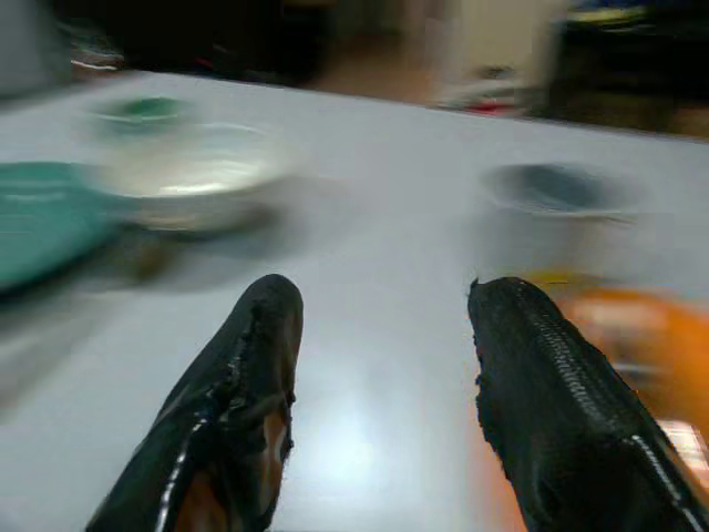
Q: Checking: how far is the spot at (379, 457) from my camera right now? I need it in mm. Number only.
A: 211
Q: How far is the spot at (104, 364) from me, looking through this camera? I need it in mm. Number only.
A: 256
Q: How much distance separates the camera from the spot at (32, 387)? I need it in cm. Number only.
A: 24.4
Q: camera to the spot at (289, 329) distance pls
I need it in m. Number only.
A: 0.085
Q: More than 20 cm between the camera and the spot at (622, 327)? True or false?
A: True
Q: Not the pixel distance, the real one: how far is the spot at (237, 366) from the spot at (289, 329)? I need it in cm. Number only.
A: 2.1
